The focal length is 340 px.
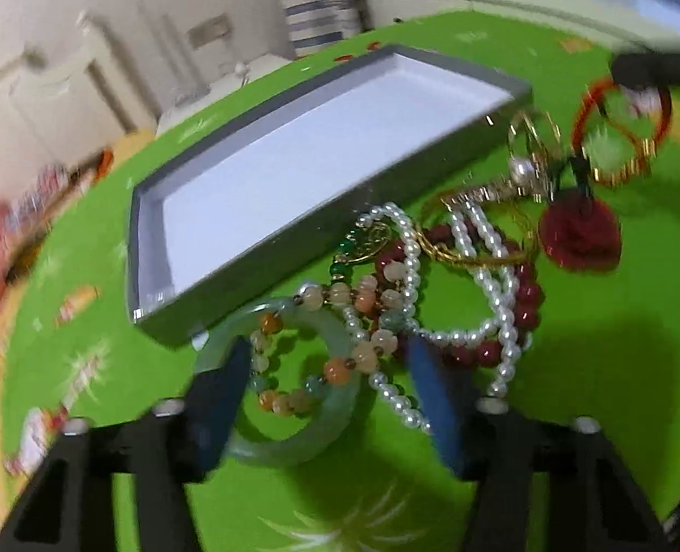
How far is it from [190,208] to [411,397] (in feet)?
0.729

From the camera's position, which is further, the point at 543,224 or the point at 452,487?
the point at 543,224

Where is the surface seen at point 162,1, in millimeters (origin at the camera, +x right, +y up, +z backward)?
(-647, 996, -785)

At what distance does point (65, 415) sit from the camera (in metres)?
0.170

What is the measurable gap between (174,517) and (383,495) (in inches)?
3.59

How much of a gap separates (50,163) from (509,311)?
155.8cm

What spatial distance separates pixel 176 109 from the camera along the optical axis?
1.017 m

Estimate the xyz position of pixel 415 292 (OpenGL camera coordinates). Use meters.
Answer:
(0.034, -0.007, -0.150)

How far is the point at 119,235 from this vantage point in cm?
27.8

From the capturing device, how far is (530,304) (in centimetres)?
13.0

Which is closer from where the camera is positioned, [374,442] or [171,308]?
[374,442]

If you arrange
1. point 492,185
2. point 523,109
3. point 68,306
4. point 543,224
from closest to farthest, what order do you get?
point 543,224 < point 492,185 < point 523,109 < point 68,306

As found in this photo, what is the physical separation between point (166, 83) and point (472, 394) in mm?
1403

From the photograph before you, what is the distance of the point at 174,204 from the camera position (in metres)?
0.265

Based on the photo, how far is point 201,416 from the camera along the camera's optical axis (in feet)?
0.236

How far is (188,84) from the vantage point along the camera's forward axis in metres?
1.053

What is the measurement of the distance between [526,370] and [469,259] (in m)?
0.054

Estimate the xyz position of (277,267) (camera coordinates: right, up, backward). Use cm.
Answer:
(-3.2, 0.4, -17.0)

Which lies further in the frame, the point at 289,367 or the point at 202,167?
the point at 202,167

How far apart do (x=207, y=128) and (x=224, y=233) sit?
22.7 cm

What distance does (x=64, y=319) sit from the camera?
23.2cm

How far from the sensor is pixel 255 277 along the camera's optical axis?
6.55 inches

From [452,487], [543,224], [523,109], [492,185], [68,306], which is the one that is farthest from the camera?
[68,306]
